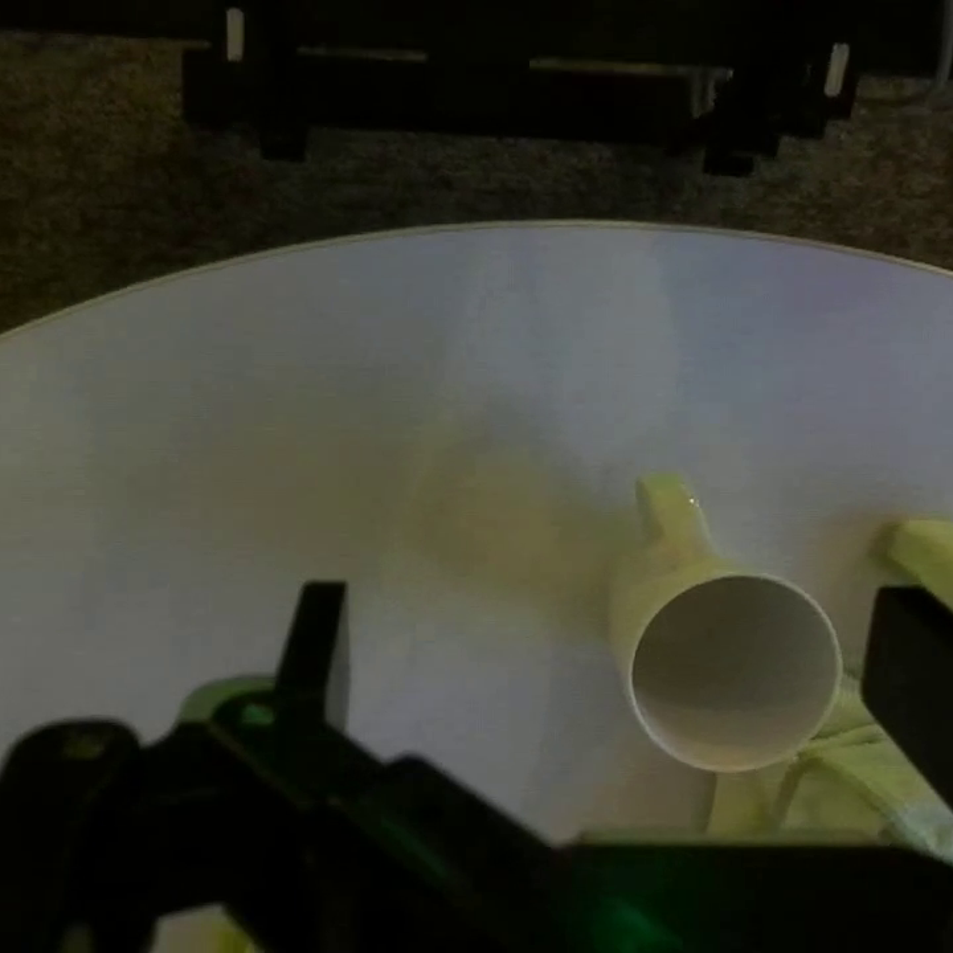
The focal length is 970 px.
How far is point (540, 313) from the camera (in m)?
0.444
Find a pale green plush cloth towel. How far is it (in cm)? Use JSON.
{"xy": [850, 792], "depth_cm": 48.5}
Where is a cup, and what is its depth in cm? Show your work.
Pixel: (726, 650)
Opposite edges: (618, 564), (808, 739)
Size in the image = √((808 - 618)² + (739 - 564)²) = 258 px
Real size ≈ 11.3 cm
Depth = focal length · real size / size in the image = 970 · 11.3 / 258 = 42.5 cm
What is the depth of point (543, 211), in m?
1.165
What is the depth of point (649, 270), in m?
0.438
